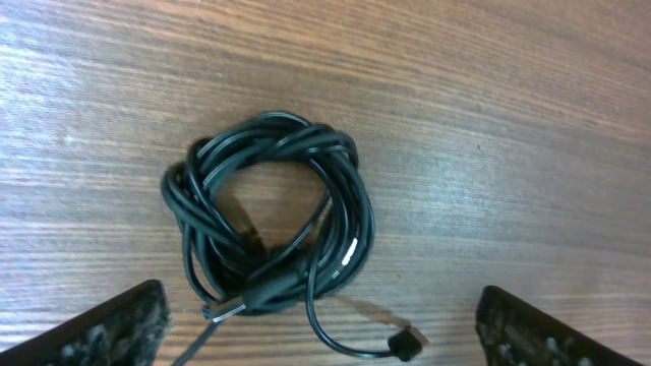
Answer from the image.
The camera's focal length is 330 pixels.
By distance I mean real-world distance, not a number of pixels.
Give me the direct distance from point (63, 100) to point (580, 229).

12.2 inches

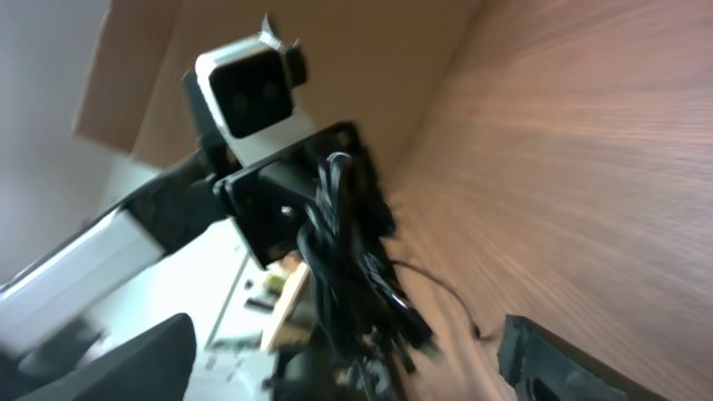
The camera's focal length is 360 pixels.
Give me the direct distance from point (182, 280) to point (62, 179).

37.6 inches

